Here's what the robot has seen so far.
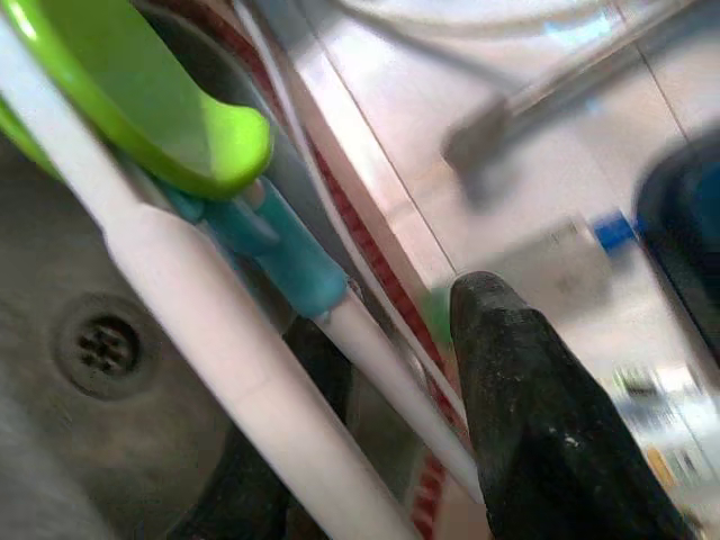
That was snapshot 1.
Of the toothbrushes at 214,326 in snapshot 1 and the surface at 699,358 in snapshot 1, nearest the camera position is the toothbrushes at 214,326 in snapshot 1.
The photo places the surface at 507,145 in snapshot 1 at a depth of 0.437 m.
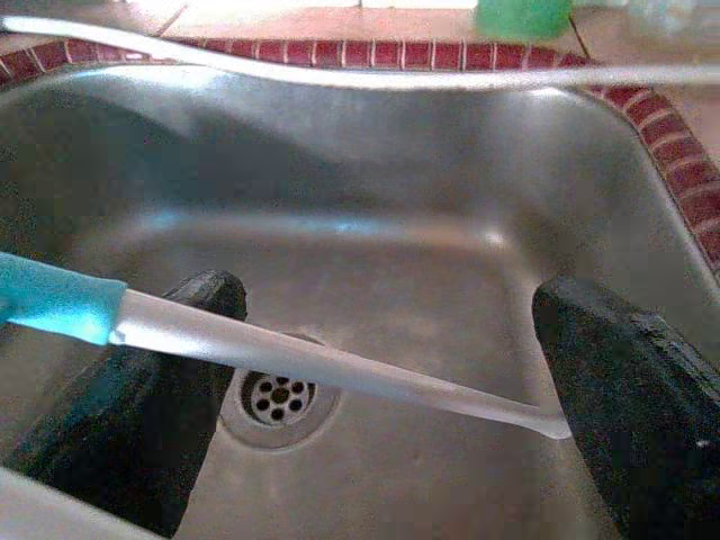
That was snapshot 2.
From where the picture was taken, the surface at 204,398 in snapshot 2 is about 0.077 m away.
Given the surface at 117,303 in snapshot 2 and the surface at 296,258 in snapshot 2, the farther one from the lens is the surface at 296,258 in snapshot 2.
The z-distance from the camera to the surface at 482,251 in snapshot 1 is 0.475 m.
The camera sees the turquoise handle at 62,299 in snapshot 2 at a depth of 0.063 m.
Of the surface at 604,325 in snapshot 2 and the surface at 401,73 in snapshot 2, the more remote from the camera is the surface at 401,73 in snapshot 2.
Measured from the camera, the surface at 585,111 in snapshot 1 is 0.410 m away.
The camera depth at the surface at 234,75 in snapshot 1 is 0.401 m.
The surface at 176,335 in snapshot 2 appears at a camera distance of 0.067 m.
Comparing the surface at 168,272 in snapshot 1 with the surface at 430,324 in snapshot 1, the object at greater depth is the surface at 430,324 in snapshot 1.
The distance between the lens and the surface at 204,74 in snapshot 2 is 0.291 m.
